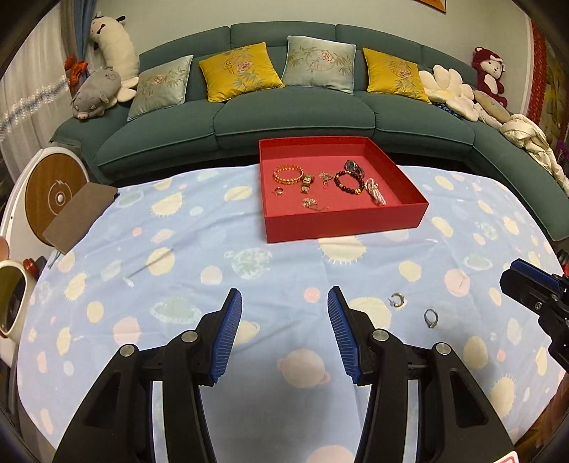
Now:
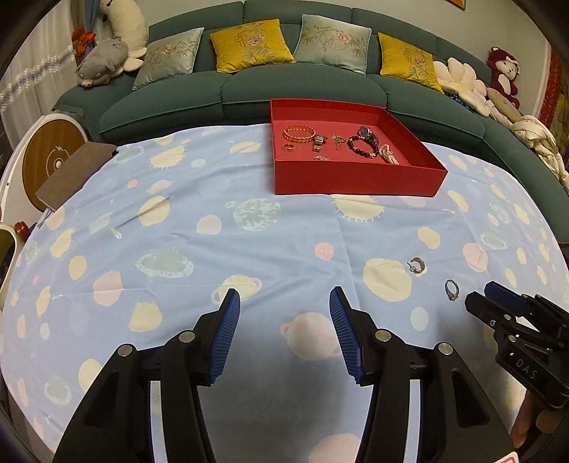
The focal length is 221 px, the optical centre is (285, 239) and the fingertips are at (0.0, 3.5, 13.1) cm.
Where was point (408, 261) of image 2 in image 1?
[388, 297]
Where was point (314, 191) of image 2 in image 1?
[303, 237]
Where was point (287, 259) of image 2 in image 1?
[279, 304]
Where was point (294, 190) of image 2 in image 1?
[284, 237]
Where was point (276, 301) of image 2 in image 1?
[272, 341]
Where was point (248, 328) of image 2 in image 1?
[249, 363]
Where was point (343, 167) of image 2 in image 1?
[327, 217]
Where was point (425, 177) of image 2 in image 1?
[407, 212]
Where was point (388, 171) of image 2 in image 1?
[371, 212]
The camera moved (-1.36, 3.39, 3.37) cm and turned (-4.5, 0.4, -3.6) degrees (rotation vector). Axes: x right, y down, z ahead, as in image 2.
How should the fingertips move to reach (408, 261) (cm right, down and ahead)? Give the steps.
Match in image 1: (388, 297)
Lens distortion: too large to triangulate
Estimated depth ≈ 20.8 cm
Right of the camera ≈ 13.0 cm
Down from the camera ≈ 2.4 cm
From the fingertips = (right, down, depth) − fingertips = (13.0, 2.4, 20.8) − (0.0, 3.5, 13.1) = (13.0, -1.1, 7.7) cm
Between the fingers? no
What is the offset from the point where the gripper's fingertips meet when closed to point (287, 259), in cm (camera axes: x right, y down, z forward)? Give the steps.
Match in image 1: (279, 304)
Lens distortion: too large to triangulate
Estimated depth ≈ 21.0 cm
Right of the camera = (x − centre x) × depth / focal length = (287 − 285) × 21.0 / 221 = 0.2 cm
Down from the camera = (y − centre y) × depth / focal length = (259 − 239) × 21.0 / 221 = 1.9 cm
From the fingertips = (right, down, depth) − fingertips = (0.2, 1.9, 21.0) − (0.0, 3.5, 13.1) = (0.2, -1.6, 7.9) cm
Between the fingers? no
